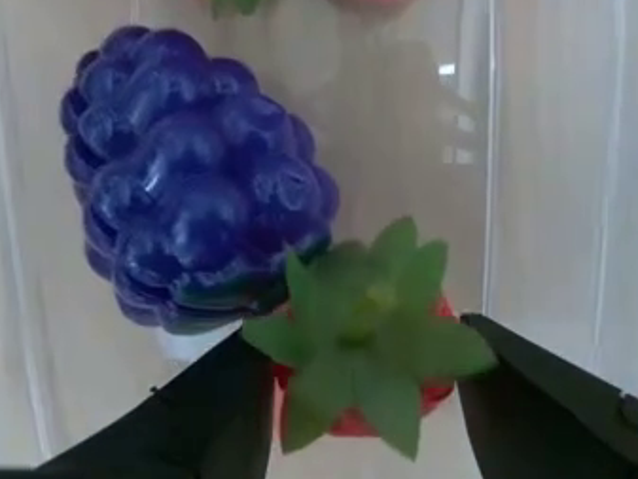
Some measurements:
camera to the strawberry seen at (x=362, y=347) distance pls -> 9.3 cm
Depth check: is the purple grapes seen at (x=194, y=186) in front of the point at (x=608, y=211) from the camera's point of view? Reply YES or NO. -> YES
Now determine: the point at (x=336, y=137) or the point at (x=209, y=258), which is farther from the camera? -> the point at (x=336, y=137)
